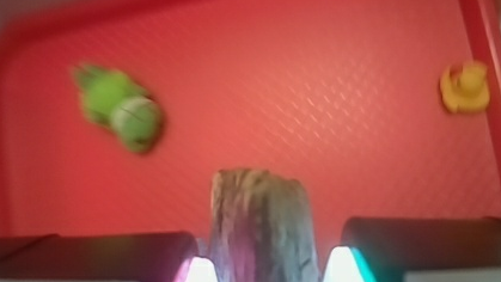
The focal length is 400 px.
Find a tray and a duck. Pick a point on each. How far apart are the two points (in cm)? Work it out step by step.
Tray: pixel (252, 8), depth ≈ 28.6 cm
Duck: pixel (465, 86), depth ≈ 24.1 cm
Difference in the image plane ≈ 14.5 cm
Depth difference = 28.6 − 24.1 = 4.5 cm
Total distance = √(difference in the image plane² + depth difference²) = √(14.5² + 4.5²) = 15.2 cm
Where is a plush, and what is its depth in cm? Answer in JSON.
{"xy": [118, 106], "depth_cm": 26.8}
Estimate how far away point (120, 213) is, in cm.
28.7
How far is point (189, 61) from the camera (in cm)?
29.0
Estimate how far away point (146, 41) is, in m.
0.296
